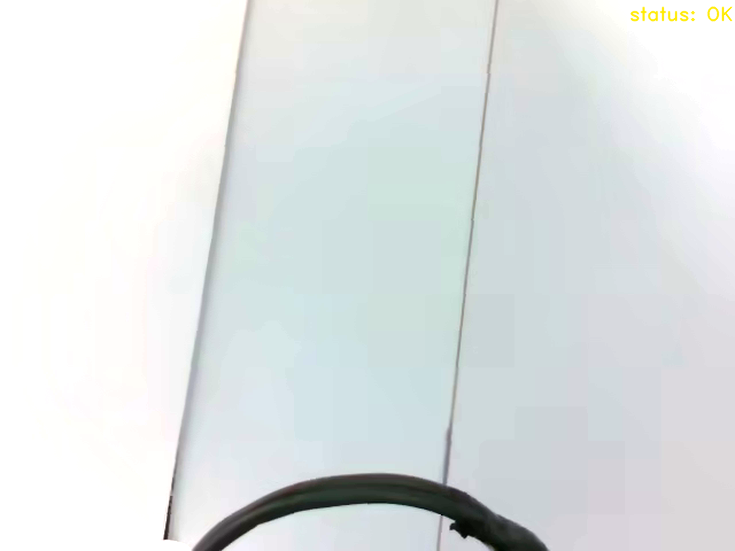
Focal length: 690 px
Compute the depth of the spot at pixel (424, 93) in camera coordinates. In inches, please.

approximately 24.6 inches

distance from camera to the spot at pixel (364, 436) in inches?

approximately 24.7 inches

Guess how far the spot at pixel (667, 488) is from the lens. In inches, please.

approximately 16.9 inches

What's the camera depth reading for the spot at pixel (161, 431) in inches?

approximately 31.7 inches

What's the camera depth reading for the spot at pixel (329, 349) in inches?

approximately 26.4 inches

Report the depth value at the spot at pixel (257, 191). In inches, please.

approximately 30.7 inches

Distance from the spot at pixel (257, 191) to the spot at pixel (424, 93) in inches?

approximately 9.6 inches

